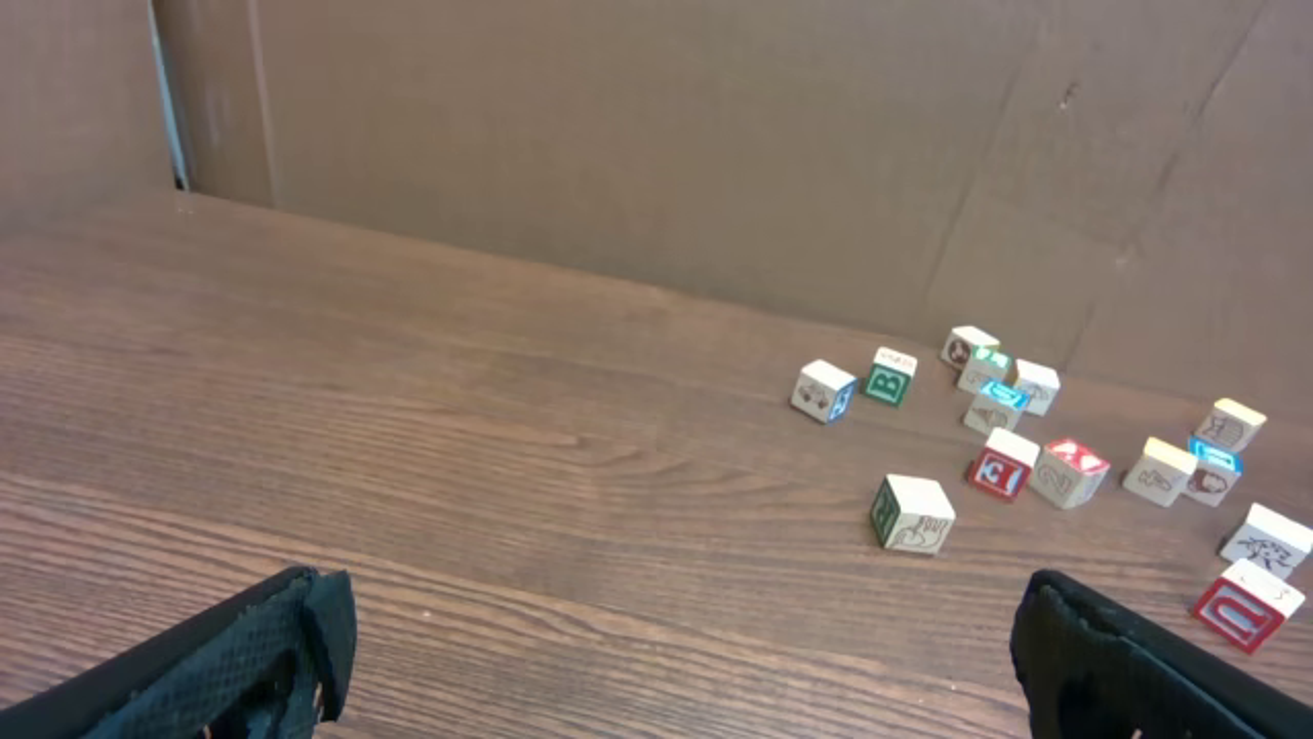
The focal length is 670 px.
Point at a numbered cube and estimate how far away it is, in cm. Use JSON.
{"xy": [823, 391], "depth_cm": 45.1}
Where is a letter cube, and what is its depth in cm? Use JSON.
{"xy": [1252, 602], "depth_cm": 33.2}
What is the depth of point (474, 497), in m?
0.342
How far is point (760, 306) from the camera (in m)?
0.628
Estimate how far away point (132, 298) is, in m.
0.458
